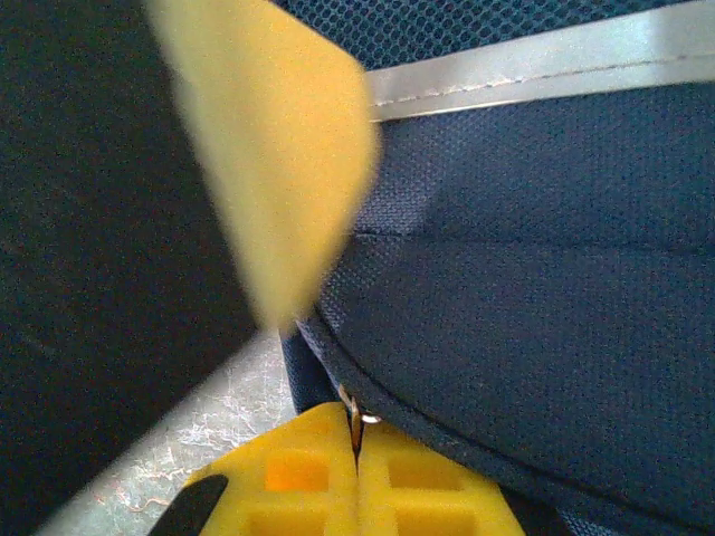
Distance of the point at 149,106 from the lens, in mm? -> 38 mm
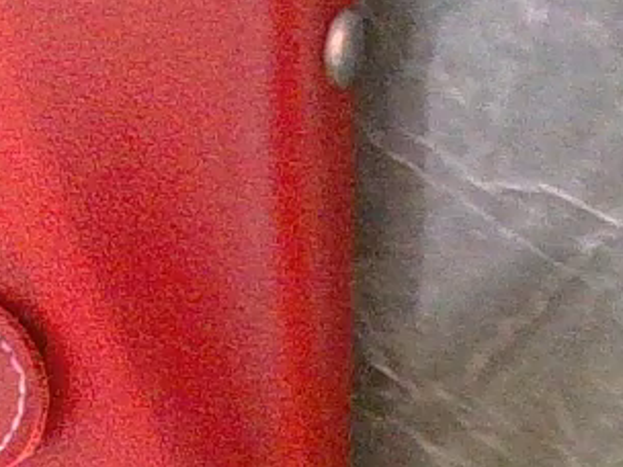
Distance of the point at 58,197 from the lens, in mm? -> 87 mm
